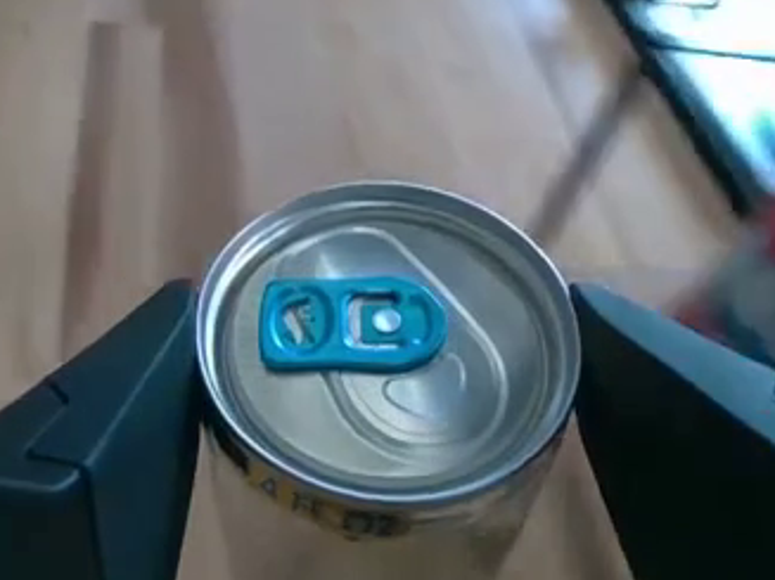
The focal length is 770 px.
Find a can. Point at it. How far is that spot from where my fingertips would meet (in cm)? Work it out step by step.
Where the fingertips would meet: at (404, 315), depth ~ 10.9 cm
Can: at (387, 422), depth ~ 9.3 cm
Ahead = object depth - fingertip depth = 9.3 - 10.9 = -1.6 cm
Right of the fingertips ~ -0.4 cm
Down from the fingertips ~ 1.0 cm
Total distance = sqrt(ahead**2 + right**2 + down**2) = sqrt((-1.6)**2 + (-0.4)**2 + 1.0**2) = 1.9 cm
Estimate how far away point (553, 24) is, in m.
0.606
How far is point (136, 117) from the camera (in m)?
0.437
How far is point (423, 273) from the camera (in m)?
0.107
